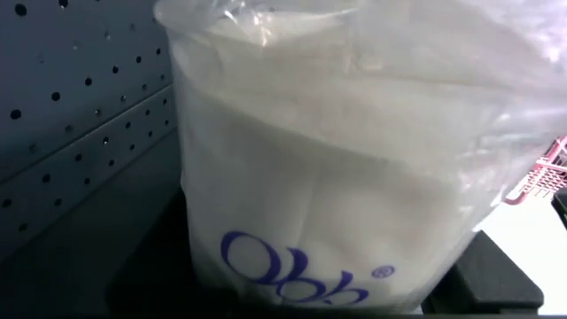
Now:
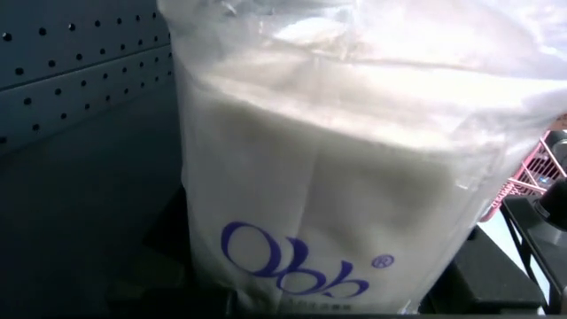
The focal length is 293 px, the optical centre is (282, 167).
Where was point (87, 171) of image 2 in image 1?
[148, 228]
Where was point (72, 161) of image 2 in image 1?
[130, 217]
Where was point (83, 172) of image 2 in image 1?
[144, 230]
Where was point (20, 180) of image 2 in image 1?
[84, 248]
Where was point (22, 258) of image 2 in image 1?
out of view
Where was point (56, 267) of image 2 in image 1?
out of view
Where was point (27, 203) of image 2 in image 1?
[97, 277]
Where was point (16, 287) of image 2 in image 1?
out of view
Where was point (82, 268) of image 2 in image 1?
out of view
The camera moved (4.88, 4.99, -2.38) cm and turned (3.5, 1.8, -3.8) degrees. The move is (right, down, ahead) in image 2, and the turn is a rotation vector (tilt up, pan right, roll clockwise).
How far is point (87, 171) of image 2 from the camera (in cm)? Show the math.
Same point in image 1: (148, 228)
Lens distortion: small
Corrected for the turn = (148, 228) rotated by (-3.5, -1.8, 3.8) degrees = (130, 238)
Disparity in y = 238 - 171 = 67 px
Pixels from centre = 238 - 167 = 71 px
Depth = (focal length * move down - pixels from centre * move ahead) / disparity = (293 * 4.99 - 71 * (-2.38)) / 67 = (1462.07 - (-168.98)) / 67 = 1631.05 / 67 = 24.3 cm
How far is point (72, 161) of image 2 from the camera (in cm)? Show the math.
Same point in image 1: (130, 217)
Lens distortion: small
Corrected for the turn = (130, 217) rotated by (-3.5, -1.8, 3.8) degrees = (113, 226)
Disparity in y = 226 - 161 = 65 px
Pixels from centre = 226 - 167 = 59 px
Depth = (focal length * move down - pixels from centre * move ahead) / disparity = (293 * 4.99 - 59 * (-2.38)) / 65 = (1462.07 - (-140.42)) / 65 = 1602.49 / 65 = 24.7 cm
